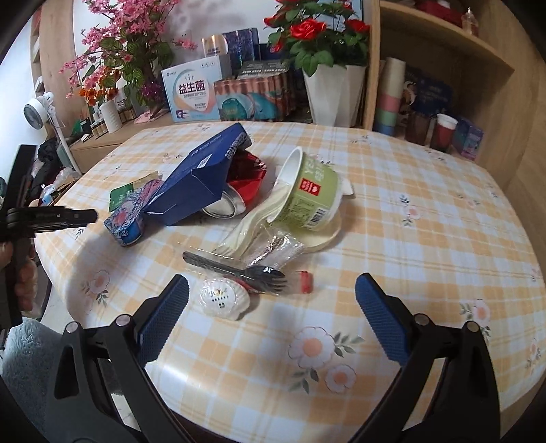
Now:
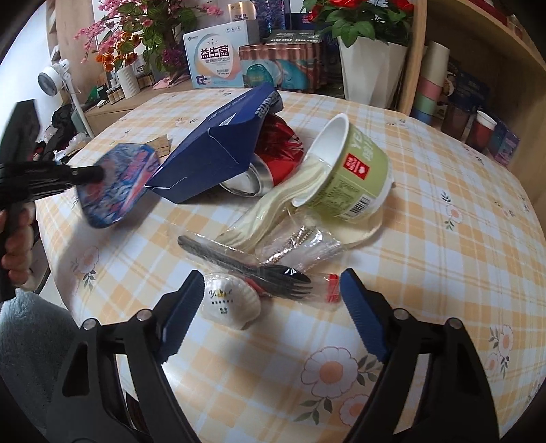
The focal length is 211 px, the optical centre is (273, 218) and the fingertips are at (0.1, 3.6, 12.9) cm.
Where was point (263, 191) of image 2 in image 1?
[238, 211]
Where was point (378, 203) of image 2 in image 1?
[332, 212]
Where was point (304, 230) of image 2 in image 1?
[276, 239]
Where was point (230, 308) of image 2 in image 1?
[226, 303]
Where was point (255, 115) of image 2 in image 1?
[225, 157]
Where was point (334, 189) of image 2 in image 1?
[295, 206]
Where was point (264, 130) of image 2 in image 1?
[235, 163]
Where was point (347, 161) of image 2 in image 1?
[302, 184]
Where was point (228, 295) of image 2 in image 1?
[224, 292]
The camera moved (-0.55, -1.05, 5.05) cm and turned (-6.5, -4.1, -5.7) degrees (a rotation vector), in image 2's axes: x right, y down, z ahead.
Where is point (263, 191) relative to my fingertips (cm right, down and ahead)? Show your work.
In image 1: (238, 211)
Lens distortion: small
Without the rotation = (238, 211) rotated by (6.5, 4.1, 5.7) degrees = (255, 184)
Shift in x = 255 − 263 = -8 px, too small to triangulate
Estimated depth ≈ 19.4 cm
Right of the camera = (x − centre x) × depth / focal length = (263 − 273) × 19.4 / 211 = -0.9 cm
Down from the camera = (y − centre y) × depth / focal length = (191 − 218) × 19.4 / 211 = -2.5 cm
From the fingertips = (right, down, depth) − fingertips = (-0.9, -2.5, 19.4) − (0.1, 3.6, 12.9) = (-1.0, -6.1, 6.5) cm
Would the fingertips close on that exact spot? no
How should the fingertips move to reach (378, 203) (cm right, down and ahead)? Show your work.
In image 1: (332, 212)
Lens distortion: too large to triangulate
Estimated depth ≈ 14.5 cm
Right of the camera ≈ 8.0 cm
Down from the camera ≈ -1.2 cm
From the fingertips = (right, down, depth) − fingertips = (8.0, -1.2, 14.5) − (0.1, 3.6, 12.9) = (7.9, -4.8, 1.6) cm
Would the fingertips close on that exact spot? no
